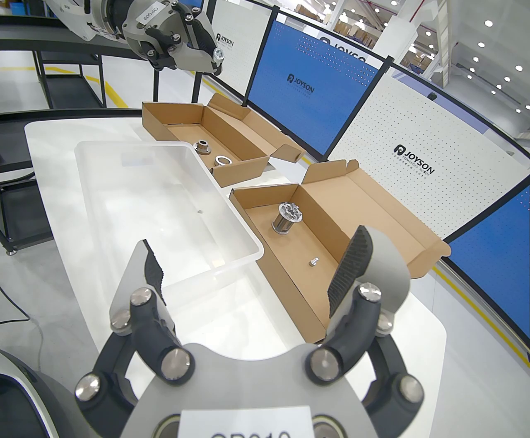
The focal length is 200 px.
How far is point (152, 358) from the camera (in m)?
0.062
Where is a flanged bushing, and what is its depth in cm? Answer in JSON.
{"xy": [202, 146], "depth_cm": 56.3}
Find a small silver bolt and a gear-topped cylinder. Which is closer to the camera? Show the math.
Small silver bolt: pixel (218, 53), depth: about 21.4 cm
Gear-topped cylinder: pixel (285, 217), depth: about 43.6 cm
Comparison: 21.4 < 43.6
Closer: small silver bolt
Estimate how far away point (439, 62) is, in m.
3.823
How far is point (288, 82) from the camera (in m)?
2.213
